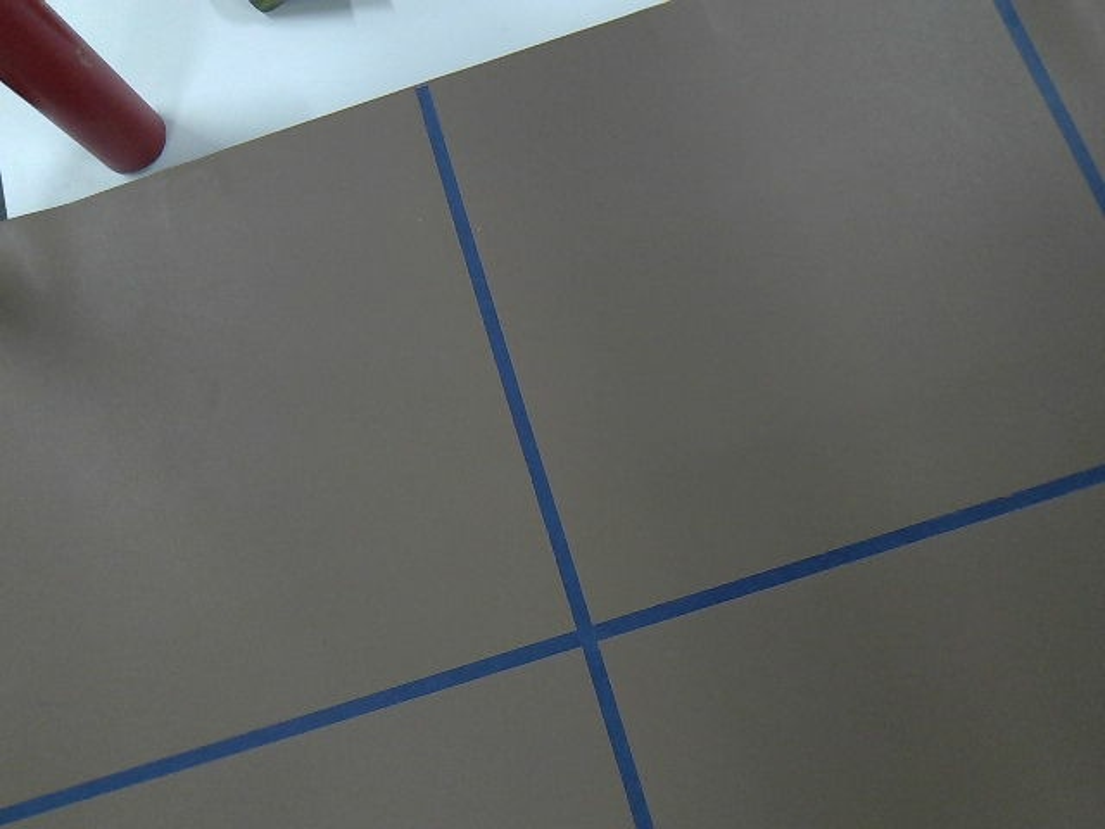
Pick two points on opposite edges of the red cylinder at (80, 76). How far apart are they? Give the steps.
Physical span ≈ 6.0 cm
Endpoints: (45, 112), (100, 57)
Span in pixels = √((100 - 45)² + (112 - 57)²) = 78 px
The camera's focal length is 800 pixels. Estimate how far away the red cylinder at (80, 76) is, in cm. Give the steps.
Distance from the camera = focal length · physical span / span in pixels = 800 · 6.0 / 78 = 61.5 cm
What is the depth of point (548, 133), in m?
0.560
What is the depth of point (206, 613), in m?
0.514
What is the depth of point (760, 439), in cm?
50.5
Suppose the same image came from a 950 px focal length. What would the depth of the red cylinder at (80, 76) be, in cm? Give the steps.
Distance from the camera = focal length · physical span / span in pixels = 950 · 6.0 / 78 = 73.1 cm
